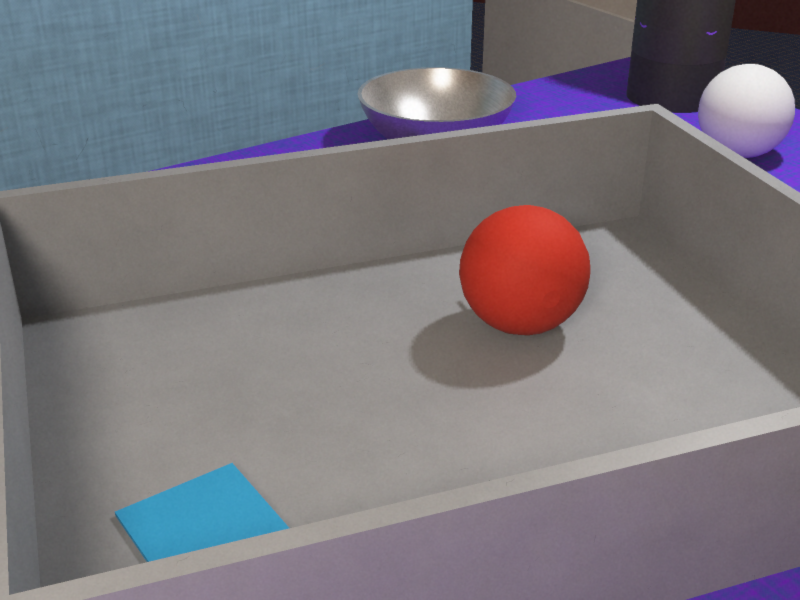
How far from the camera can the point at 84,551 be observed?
41.5cm

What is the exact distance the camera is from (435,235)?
2.065 feet

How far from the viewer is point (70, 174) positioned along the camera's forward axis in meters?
1.010

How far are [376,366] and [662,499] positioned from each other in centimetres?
19.7

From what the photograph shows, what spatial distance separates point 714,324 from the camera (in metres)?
0.561

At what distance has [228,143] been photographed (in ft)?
3.584

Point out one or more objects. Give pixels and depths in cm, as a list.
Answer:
- tile (199,515): 43.0 cm

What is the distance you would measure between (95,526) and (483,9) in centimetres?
366.4

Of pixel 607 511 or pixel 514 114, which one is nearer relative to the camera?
pixel 607 511

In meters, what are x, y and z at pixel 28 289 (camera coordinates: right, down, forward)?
(-0.200, -0.006, 0.559)

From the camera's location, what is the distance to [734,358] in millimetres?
533

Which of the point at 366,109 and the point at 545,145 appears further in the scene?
the point at 366,109

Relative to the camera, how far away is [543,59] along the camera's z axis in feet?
9.205

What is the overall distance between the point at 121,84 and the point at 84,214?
0.489 meters

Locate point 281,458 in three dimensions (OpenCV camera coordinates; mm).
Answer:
(-53, 71, 465)

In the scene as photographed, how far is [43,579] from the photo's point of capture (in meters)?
0.403

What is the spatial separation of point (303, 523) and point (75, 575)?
91 mm
